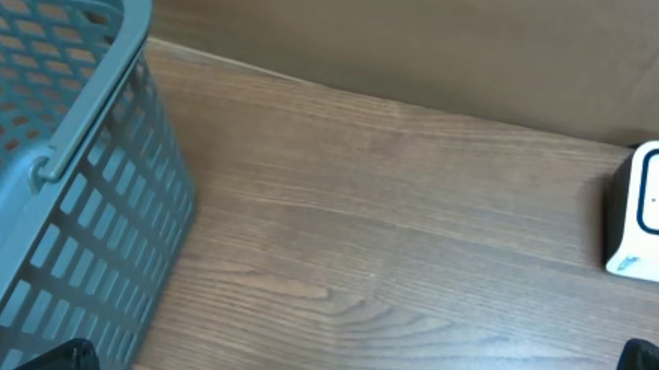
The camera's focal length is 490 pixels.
Compared with the surface at <98, 2>, the surface at <414, 217> is farther from the lens by eighteen centimetres.
